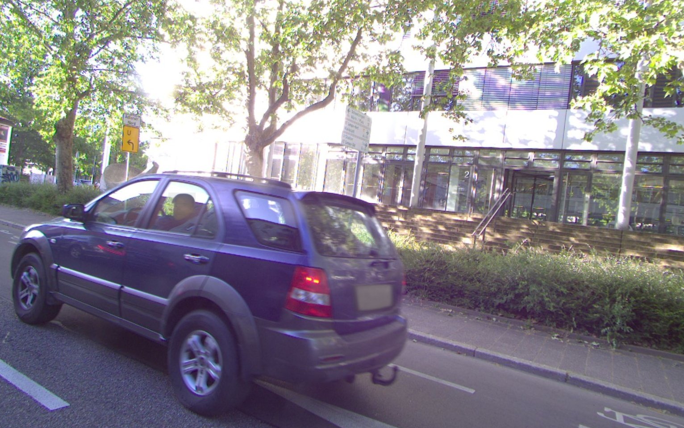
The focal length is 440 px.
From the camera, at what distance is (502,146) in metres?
20.4

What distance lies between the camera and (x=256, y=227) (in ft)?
10.4

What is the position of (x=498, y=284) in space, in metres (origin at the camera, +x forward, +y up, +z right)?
(7.99, -1.23, 2.84)

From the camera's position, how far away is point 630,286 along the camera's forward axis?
6781 mm

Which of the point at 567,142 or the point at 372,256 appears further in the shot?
the point at 567,142

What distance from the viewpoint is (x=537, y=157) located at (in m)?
24.2

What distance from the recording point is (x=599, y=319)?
6980 millimetres

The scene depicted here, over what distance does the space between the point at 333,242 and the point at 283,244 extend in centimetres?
67

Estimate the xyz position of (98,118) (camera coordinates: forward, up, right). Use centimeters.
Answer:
(1898, 394, -1043)

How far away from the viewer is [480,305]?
8112 millimetres

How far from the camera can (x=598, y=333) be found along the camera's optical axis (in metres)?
7.07

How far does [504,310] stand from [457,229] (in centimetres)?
806

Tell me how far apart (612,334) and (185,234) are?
6540 millimetres

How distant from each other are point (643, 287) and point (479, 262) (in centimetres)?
315

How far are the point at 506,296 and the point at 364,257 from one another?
543 centimetres

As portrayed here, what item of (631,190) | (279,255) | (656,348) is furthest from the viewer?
(631,190)

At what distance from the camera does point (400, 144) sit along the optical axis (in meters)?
23.1

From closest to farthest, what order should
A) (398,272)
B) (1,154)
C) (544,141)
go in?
(398,272) → (544,141) → (1,154)

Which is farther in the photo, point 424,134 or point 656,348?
point 424,134

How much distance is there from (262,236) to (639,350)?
6370 mm

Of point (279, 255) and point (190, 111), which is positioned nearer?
point (279, 255)

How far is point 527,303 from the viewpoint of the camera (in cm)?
752

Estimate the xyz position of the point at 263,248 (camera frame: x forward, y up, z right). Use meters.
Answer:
(3.08, -0.23, -0.55)
